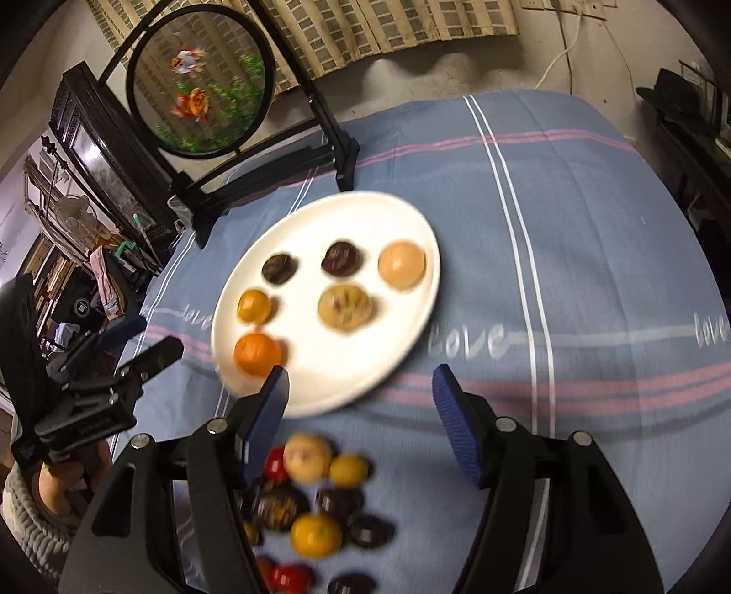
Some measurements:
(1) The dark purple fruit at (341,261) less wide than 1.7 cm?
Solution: No
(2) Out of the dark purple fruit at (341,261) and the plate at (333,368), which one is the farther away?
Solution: Looks like the dark purple fruit.
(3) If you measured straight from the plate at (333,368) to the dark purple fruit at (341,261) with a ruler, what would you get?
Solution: roughly 10.5 cm
